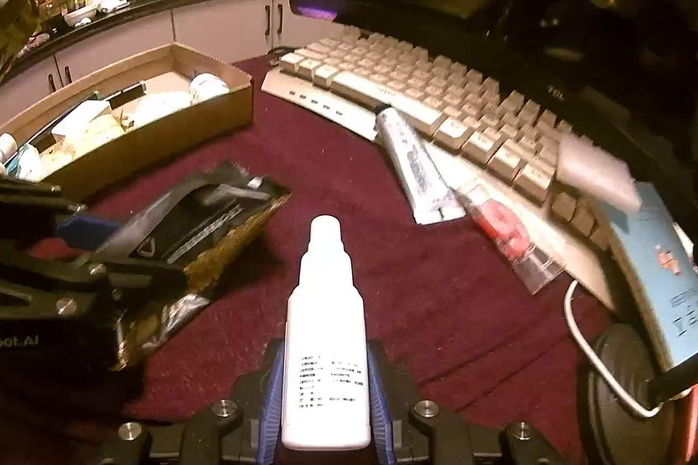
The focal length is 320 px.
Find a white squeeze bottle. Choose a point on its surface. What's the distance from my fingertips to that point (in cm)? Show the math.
Where the fingertips would meet: at (328, 352), depth ≈ 12.9 cm
White squeeze bottle: at (324, 379), depth ≈ 9.3 cm
Ahead = object depth − fingertip depth = 9.3 − 12.9 = -3.6 cm
Right of the fingertips ≈ -0.1 cm
Down from the fingertips ≈ -0.1 cm
Total distance = √(ahead² + right² + down²) = √((-3.6)² + (-0.1)² + (-0.1)²) = 3.6 cm
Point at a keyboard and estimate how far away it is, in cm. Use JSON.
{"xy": [489, 135], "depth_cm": 21.4}
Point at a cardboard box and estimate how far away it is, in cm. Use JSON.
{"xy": [171, 135], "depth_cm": 20.1}
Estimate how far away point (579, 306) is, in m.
0.161
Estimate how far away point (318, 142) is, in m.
0.234
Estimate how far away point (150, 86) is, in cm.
29.0
